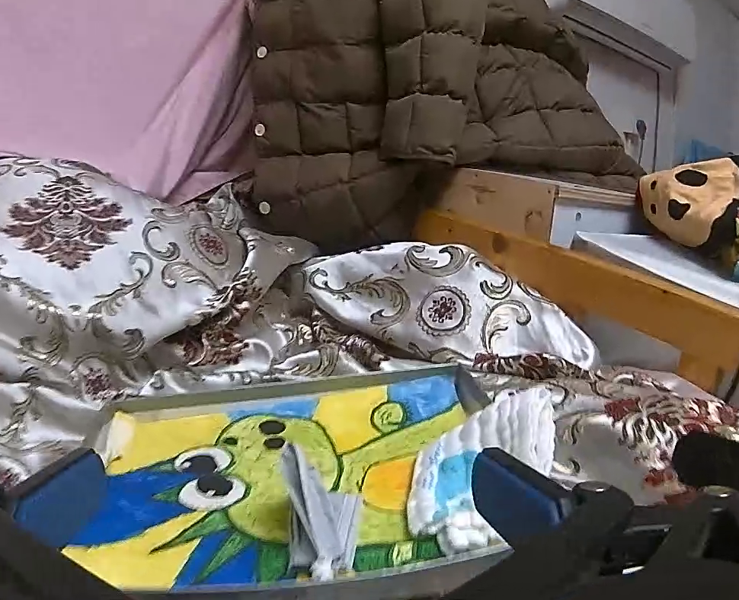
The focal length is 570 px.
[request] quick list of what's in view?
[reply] Puffer jacket, pink cloth, patterned bedding, wooden rail, cartoon tray, grey folded item, white fluffy cloth, gripper jaws
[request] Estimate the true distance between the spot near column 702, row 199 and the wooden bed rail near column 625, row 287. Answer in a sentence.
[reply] I get 20.3 centimetres.
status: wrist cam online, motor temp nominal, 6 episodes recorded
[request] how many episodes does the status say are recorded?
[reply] The status says 6 episodes are recorded.
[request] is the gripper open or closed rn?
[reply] The gripper is open, with its two jaws wide apart.
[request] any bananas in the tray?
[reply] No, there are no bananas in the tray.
